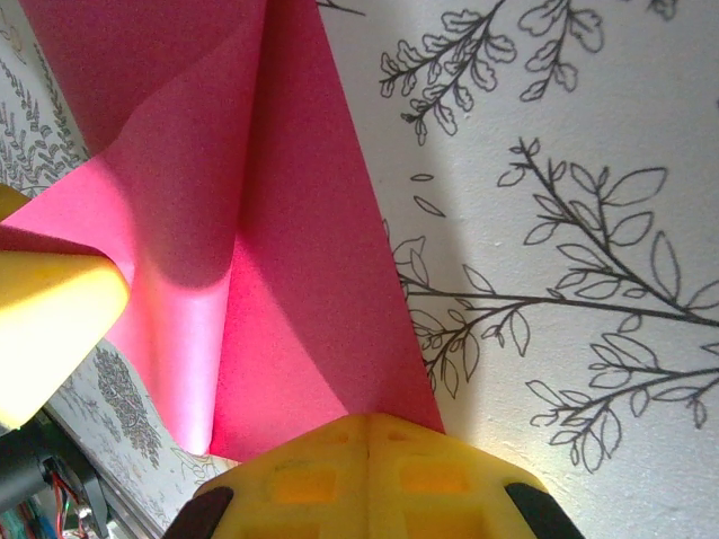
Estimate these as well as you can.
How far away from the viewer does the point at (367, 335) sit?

About 3.3 in from the camera.

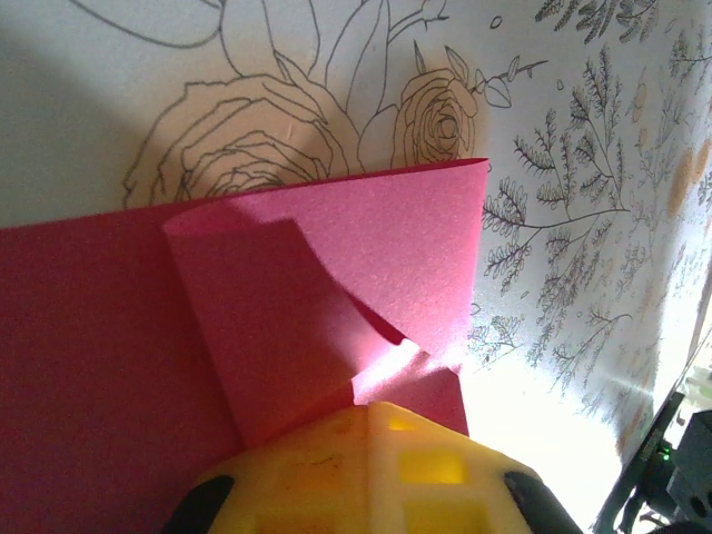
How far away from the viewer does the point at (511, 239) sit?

About 4.7 in from the camera.

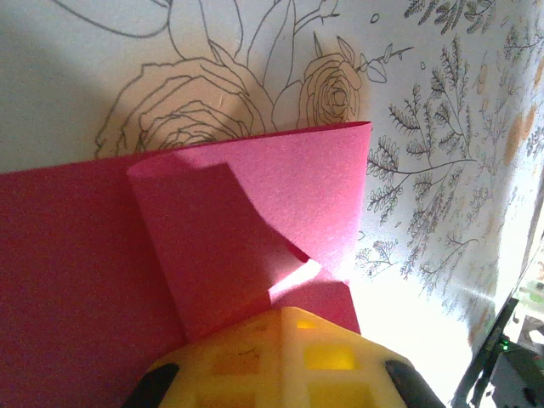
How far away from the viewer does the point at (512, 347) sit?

About 16.0 in from the camera.

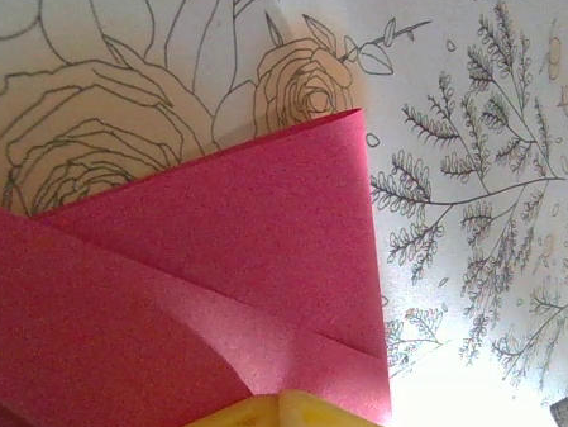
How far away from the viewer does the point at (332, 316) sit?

About 3.8 in from the camera.

